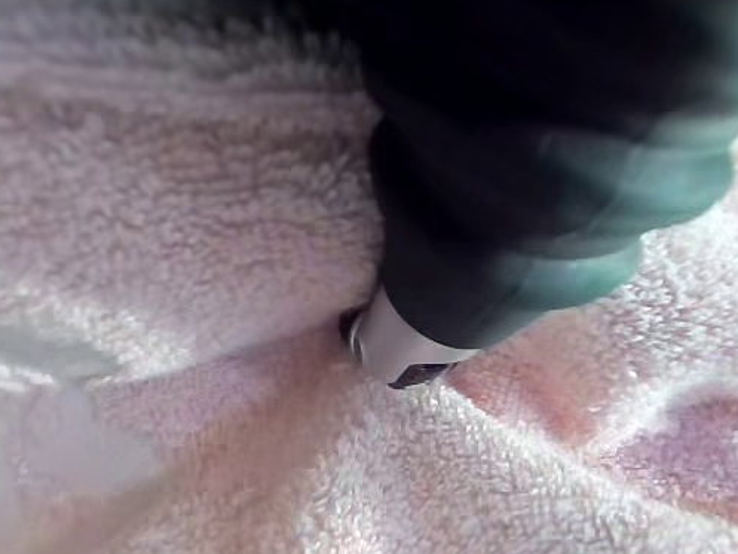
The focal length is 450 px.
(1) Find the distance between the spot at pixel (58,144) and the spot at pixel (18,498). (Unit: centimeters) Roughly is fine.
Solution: 9 cm
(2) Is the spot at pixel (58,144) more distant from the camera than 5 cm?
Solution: yep
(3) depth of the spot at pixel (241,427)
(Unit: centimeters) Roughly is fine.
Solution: 10 cm
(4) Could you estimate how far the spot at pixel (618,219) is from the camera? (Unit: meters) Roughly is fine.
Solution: 0.06 m
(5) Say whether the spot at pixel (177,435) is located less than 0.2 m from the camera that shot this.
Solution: yep
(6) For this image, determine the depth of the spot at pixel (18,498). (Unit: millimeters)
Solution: 118 mm
